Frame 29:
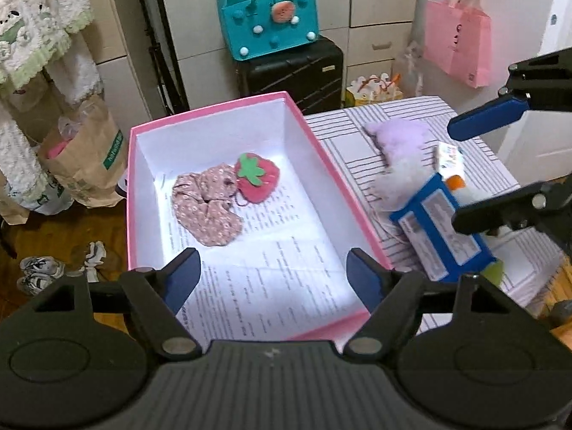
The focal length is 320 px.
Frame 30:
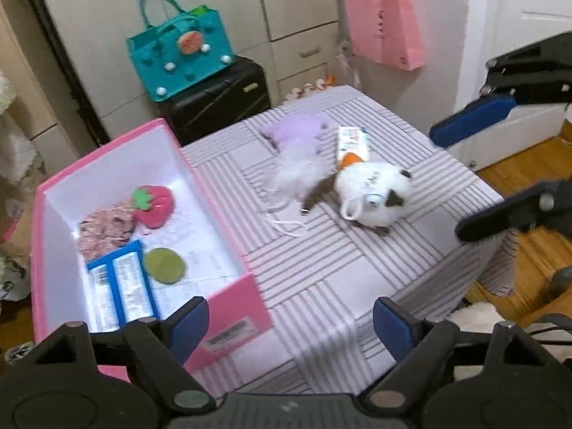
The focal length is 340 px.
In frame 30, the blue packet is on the left.
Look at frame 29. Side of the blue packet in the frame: right.
